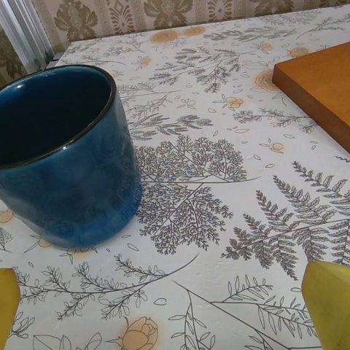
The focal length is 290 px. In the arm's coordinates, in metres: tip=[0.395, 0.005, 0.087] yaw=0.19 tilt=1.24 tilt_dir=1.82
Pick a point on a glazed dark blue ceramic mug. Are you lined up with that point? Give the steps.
Glazed dark blue ceramic mug: at (53, 157)
Spot straight below the gripper: (183, 339)
Error right in the image ≈ -0.042 m
Error up in the image ≈ 0.050 m
Image right, in the arm's axes = (cos(yaw), sin(yaw)) = (cos(0.19), sin(0.19)) = (0.982, 0.189)
Image up, in the arm's axes = (-sin(yaw), cos(yaw)) = (-0.189, 0.982)
Move = error right × image right + error up × image up = -0.042 × (0.982, 0.189) + 0.050 × (-0.189, 0.982) = (-0.051, 0.041) m
Target = tip + move = (0.395, 0.005) + (-0.051, 0.041) = (0.344, 0.046) m
Length of the move = √((-0.051)² + 0.041²) = 0.065 m
Lined up (within 0.02 m)? 0.065 ≥ 0.02, so no
